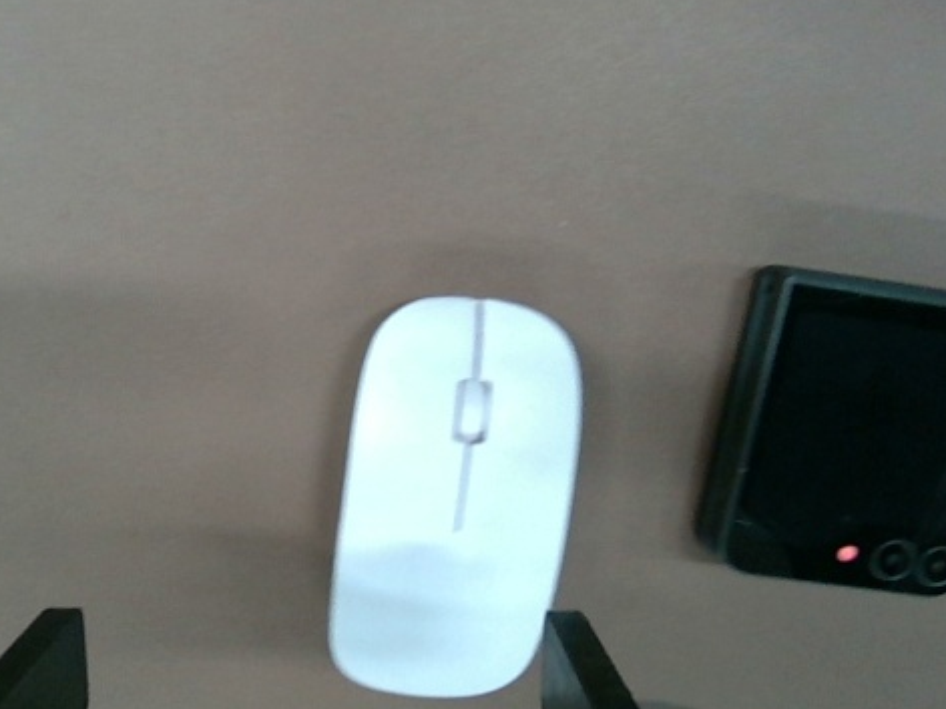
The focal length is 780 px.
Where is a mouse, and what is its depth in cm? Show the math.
Location: (466, 406)
Opposite edges: (432, 696), (481, 300)
Size in pixels = √((481 − 432)² + (696 − 300)²) = 399 px
True size ≈ 10.5 cm
Distance = focal length × true size / size in pixels = 780 × 10.5 / 399 = 20.5 cm
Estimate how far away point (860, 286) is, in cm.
19.5
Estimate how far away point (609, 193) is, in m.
0.203
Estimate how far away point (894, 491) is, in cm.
20.3
